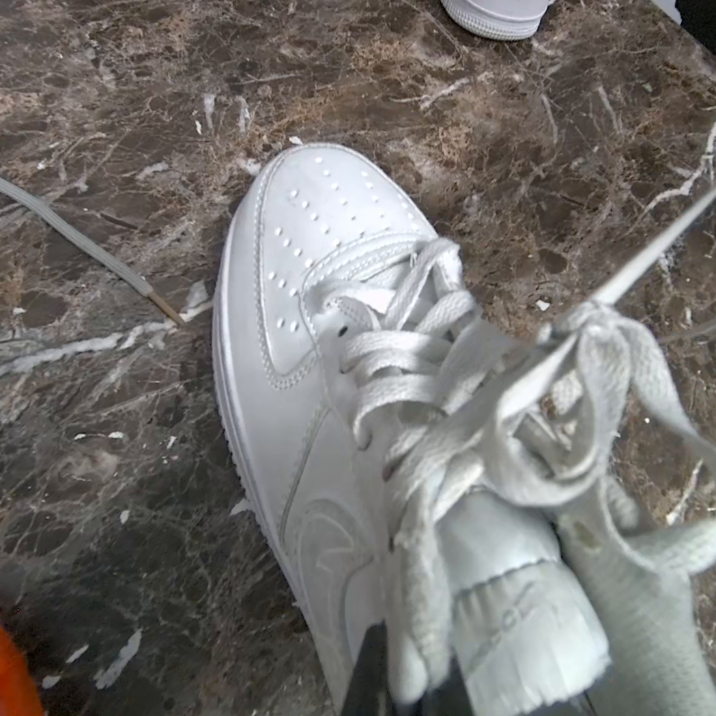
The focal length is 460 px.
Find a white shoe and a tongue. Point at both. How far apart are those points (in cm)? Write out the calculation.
White shoe: pixel (501, 13), depth ≈ 30.2 cm
Tongue: pixel (528, 633), depth ≈ 9.5 cm
Difference across the image ≈ 27.9 cm
Depth difference = 30.2 − 9.5 = 20.7 cm
Distance = √(difference across the image² + depth difference²) = √(27.9² + 20.7²) = 34.7 cm
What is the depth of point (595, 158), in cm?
30.4
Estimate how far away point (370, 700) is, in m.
0.07
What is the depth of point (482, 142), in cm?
28.4
